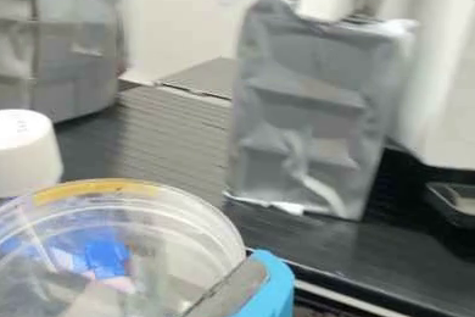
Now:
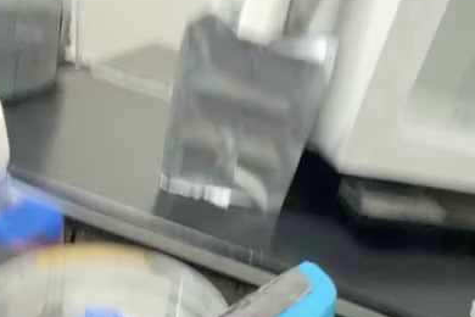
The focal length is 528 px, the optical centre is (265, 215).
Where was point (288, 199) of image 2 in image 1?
[366, 205]
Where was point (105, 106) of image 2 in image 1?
[166, 122]
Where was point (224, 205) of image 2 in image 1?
[297, 213]
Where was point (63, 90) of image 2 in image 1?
[125, 110]
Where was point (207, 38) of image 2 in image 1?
[265, 29]
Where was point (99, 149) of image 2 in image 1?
[159, 163]
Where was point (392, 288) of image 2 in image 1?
out of view
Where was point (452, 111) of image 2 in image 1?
out of view
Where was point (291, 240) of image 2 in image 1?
[374, 251]
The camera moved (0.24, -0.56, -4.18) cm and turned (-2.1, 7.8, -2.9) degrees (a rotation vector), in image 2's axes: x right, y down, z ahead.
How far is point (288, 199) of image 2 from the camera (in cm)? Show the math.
In image 1: (366, 205)
Lens distortion: small
With the camera's turn undone = (366, 205) rotated by (2.1, -7.8, 2.9) degrees = (294, 189)
Shift in y = 189 − 199 = -10 px
Pixels from centre = 189 − 215 = -26 px
Depth = (focal length × move down − pixels from centre × move ahead) / shift = (528 × (-0.56) − (-26) × (-4.18)) / (-10) = (-295.68 − 108.68) / (-10) = -404.36 / (-10) = 40.4 cm
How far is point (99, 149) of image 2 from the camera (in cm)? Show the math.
In image 1: (159, 163)
Lens distortion: small
With the camera's turn undone = (159, 163) rotated by (2.1, -7.8, 2.9) degrees = (84, 134)
Shift in x = 84 − 99 = -15 px
Pixels from centre = 84 − 265 = -181 px
Depth = (focal length × move right − pixels from centre × move ahead) / shift = (528 × 0.24 − (-181) × (-4.18)) / (-15) = (126.72 − 756.58) / (-15) = -629.86 / (-15) = 42.0 cm
